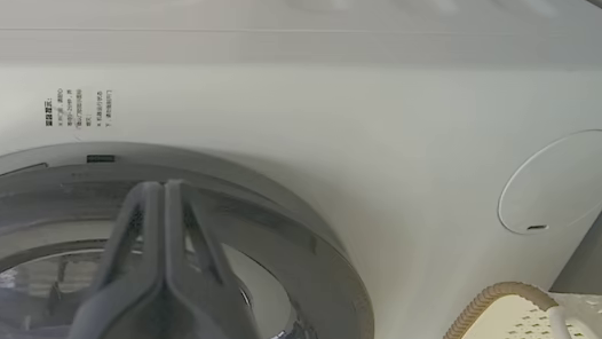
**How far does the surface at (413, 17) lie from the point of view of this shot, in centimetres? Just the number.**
44

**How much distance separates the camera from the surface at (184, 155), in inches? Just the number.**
15

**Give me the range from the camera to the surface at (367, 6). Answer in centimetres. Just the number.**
44

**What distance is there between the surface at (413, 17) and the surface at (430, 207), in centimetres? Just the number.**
14

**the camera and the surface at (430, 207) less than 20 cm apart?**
nope

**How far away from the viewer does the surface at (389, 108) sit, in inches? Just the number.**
15

